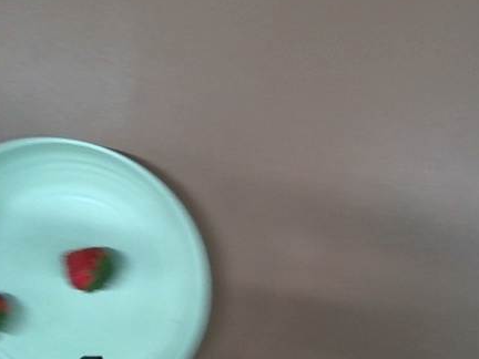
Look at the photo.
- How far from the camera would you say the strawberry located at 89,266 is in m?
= 0.286
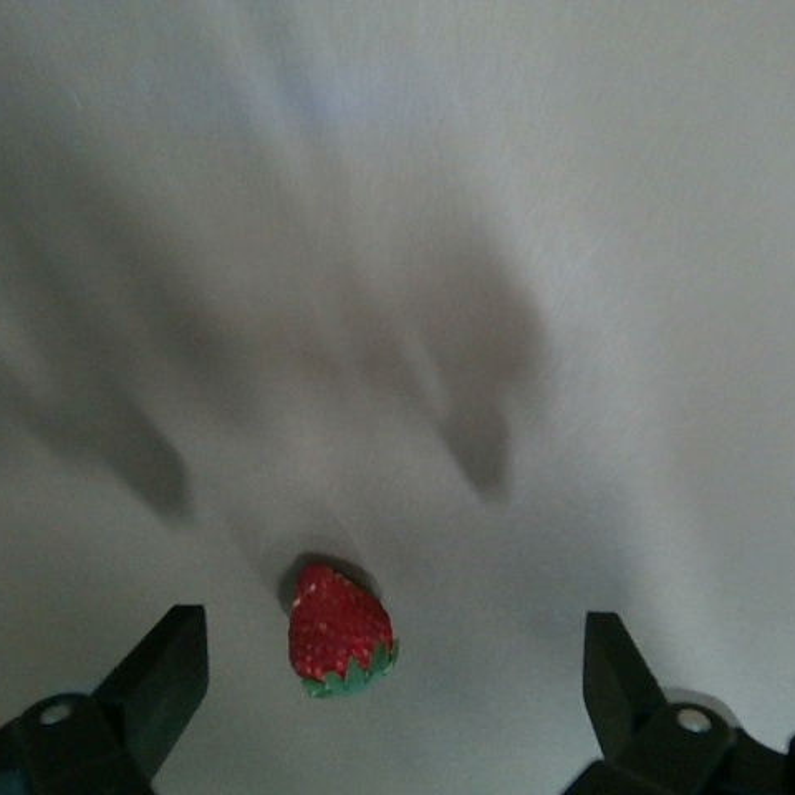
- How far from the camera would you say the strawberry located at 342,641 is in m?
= 0.171
